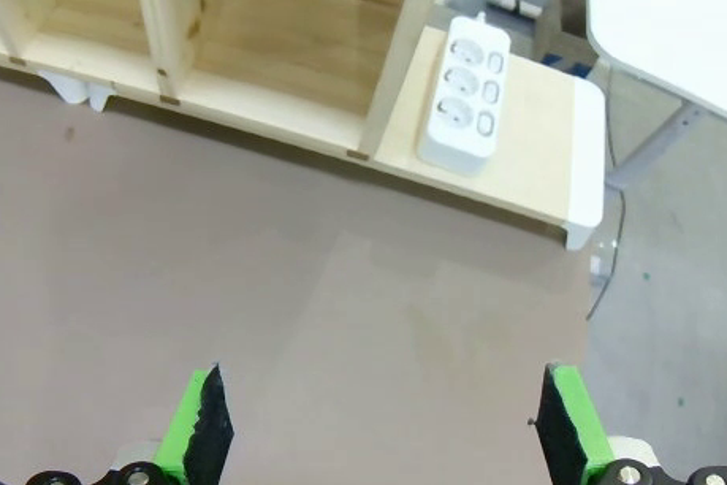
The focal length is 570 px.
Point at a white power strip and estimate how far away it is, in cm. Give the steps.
Position in the image: (461, 126)
Opposite edges: (436, 83), (502, 101)
Span in pixels = √((502 − 436)² + (101 − 83)²) = 68 px
True span ≈ 7.0 cm
Distance = focal length × true span / span in pixels = 570 × 7.0 / 68 = 58.7 cm
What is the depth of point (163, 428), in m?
0.47
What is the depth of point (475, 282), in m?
0.57
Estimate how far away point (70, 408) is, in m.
0.45
